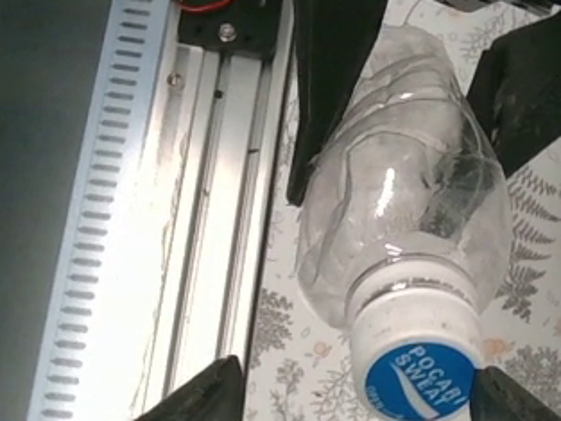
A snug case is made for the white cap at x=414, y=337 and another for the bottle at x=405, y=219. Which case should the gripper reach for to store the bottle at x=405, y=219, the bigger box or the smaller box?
The bigger box
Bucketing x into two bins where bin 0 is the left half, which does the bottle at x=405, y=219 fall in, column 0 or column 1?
Column 1
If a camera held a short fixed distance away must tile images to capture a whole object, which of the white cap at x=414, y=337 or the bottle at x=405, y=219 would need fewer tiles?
The white cap
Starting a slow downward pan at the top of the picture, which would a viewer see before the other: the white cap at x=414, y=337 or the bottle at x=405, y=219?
The bottle
